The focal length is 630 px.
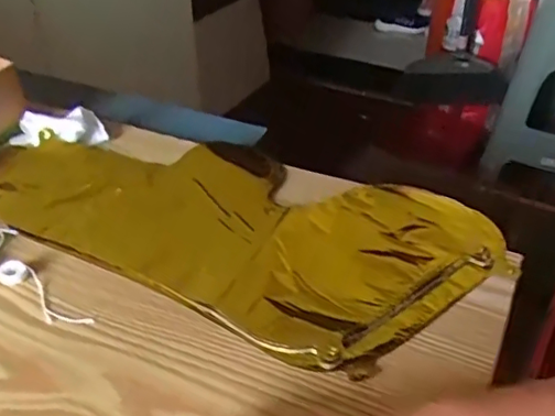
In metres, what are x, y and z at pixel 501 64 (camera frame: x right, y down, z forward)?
(0.768, -0.492, 2.171)

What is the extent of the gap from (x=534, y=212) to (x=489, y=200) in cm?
7.4

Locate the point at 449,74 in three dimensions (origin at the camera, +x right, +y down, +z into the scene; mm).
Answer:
(611, -474, 2244)

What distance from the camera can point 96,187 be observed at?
22.59 inches

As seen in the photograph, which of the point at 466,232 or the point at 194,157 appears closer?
the point at 466,232

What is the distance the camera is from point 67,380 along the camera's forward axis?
0.401m

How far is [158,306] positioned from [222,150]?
0.222 meters

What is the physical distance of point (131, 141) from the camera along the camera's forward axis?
639 millimetres

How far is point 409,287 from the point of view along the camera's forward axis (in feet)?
1.515

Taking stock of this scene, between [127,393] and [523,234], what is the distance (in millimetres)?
856

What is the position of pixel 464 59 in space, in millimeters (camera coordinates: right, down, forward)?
(634, -503, 2150)

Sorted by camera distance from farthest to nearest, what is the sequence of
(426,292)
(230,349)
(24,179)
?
(24,179), (426,292), (230,349)

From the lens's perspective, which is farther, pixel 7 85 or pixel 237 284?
pixel 7 85

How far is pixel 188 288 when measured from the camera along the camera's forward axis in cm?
46.4

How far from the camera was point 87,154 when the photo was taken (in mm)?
606

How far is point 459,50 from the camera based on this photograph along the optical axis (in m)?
2.136

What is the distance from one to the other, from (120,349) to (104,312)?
0.039m

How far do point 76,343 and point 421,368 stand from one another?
22.9 centimetres

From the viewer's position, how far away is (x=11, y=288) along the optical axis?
46.8cm

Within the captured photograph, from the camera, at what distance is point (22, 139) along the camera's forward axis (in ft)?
2.074

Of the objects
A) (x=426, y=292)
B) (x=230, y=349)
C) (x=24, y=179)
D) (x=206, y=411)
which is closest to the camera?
(x=206, y=411)

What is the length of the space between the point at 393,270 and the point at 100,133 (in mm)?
332

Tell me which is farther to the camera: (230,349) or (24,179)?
(24,179)
